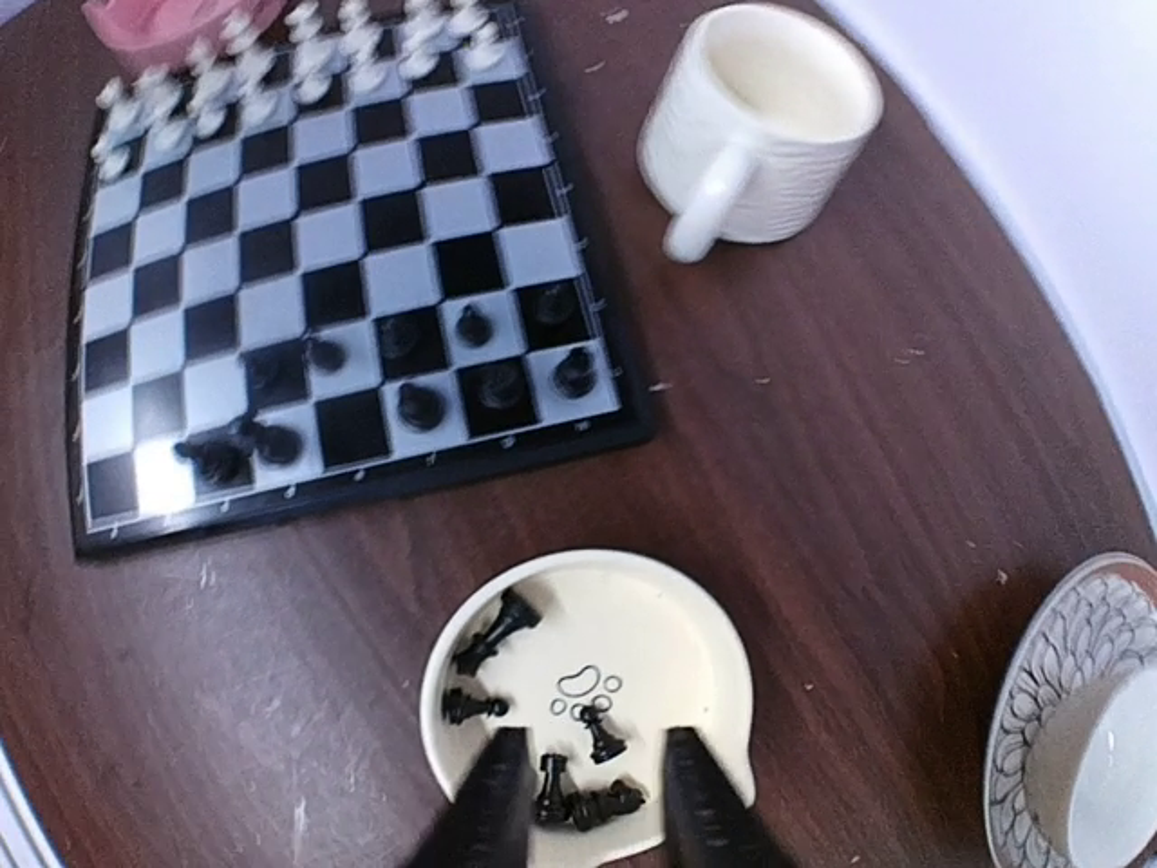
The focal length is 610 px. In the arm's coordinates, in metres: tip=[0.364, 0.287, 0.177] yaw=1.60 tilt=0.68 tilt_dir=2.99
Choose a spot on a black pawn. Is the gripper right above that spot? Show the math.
Black pawn: pixel (608, 745)
Where the gripper would land: (544, 656)
Offset right in the picture: about 0.025 m
Offset up in the picture: about -0.038 m
Picture right, in the arm's axes = (cos(yaw), sin(yaw)) = (cos(1.60), sin(1.60)) = (-0.029, 1.000)
Picture up, in the arm's axes = (-sin(yaw), cos(yaw)) = (-1.000, -0.029)
Move = offset right * picture right + offset up * picture up = 0.025 * (-0.029, 1.000) + (-0.038) * (-1.000, -0.029) = (0.037, 0.026) m
Target = tip + move = (0.364, 0.287) + (0.037, 0.026) = (0.401, 0.313) m
Distance to move = sqrt(0.037^2 + 0.026^2) = 0.045 m
Lined up (within 0.02 m)? 0.045 >= 0.02, so no
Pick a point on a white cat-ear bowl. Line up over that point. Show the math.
White cat-ear bowl: pixel (633, 641)
Where the gripper would land: (544, 656)
Offset right in the picture: about 0.037 m
Offset up in the picture: about 0.006 m
Picture right, in the arm's axes = (cos(yaw), sin(yaw)) = (cos(1.60), sin(1.60)) = (-0.029, 1.000)
Picture up, in the arm's axes = (-sin(yaw), cos(yaw)) = (-1.000, -0.029)
Move = offset right * picture right + offset up * picture up = 0.037 * (-0.029, 1.000) + 0.006 * (-1.000, -0.029) = (-0.007, 0.037) m
Target = tip + move = (0.364, 0.287) + (-0.007, 0.037) = (0.357, 0.324) m
Distance to move = sqrt((-0.007)^2 + 0.037^2) = 0.038 m
Already lined up (within 0.02 m)? 0.038 >= 0.02, so no
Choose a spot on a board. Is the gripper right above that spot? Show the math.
Board: pixel (407, 203)
Where the gripper would land: (544, 656)
Offset right in the picture: about -0.067 m
Offset up in the picture: about 0.203 m
Picture right, in the arm's axes = (cos(yaw), sin(yaw)) = (cos(1.60), sin(1.60)) = (-0.029, 1.000)
Picture up, in the arm's axes = (-sin(yaw), cos(yaw)) = (-1.000, -0.029)
Move = offset right * picture right + offset up * picture up = -0.067 * (-0.029, 1.000) + 0.203 * (-1.000, -0.029) = (-0.201, -0.073) m
Target = tip + move = (0.364, 0.287) + (-0.201, -0.073) = (0.163, 0.214) m
Distance to move = sqrt((-0.201)^2 + (-0.073)^2) = 0.214 m
Lined up (within 0.02 m)? 0.214 >= 0.02, so no
